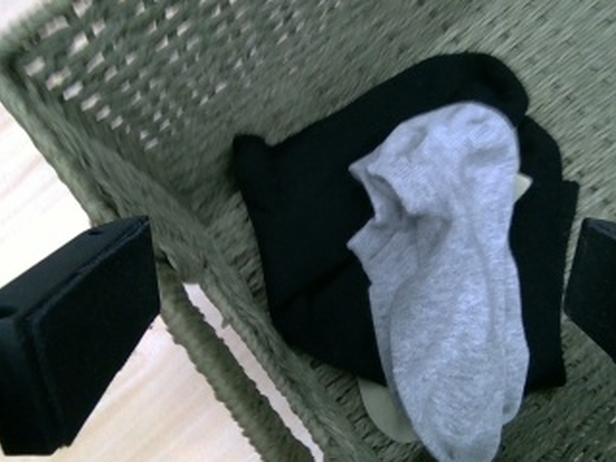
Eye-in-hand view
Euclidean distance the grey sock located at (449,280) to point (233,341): 13.1 cm
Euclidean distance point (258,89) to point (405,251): 13.0 cm
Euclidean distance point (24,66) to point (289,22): 12.3 cm
